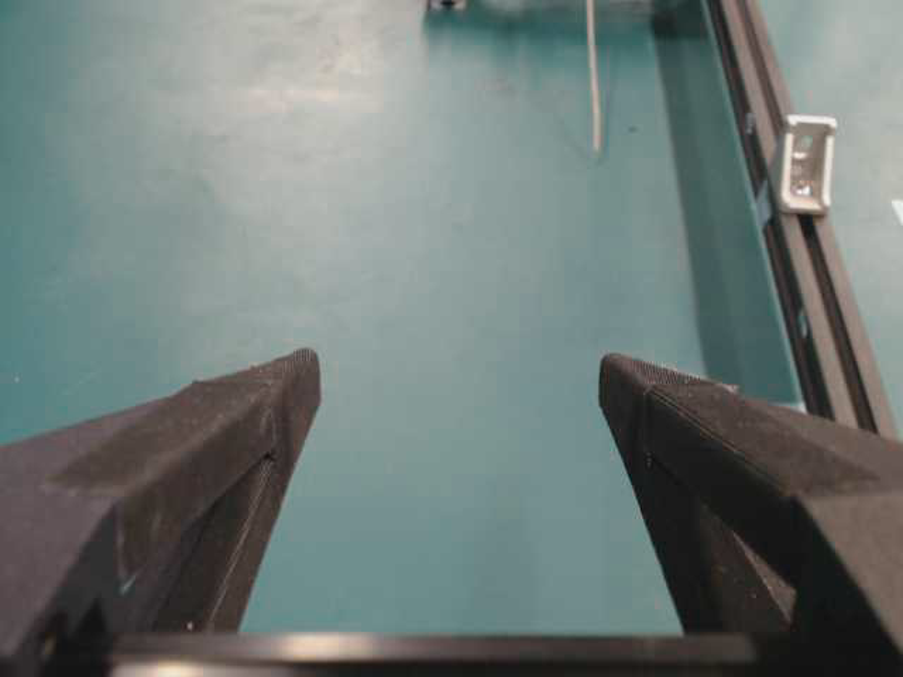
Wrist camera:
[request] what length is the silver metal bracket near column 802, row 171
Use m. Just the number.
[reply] 0.038
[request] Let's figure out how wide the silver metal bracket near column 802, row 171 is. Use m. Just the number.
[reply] 0.022
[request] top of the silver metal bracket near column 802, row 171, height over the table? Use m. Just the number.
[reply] 0.065
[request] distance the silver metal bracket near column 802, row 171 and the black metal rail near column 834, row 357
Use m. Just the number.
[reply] 0.088
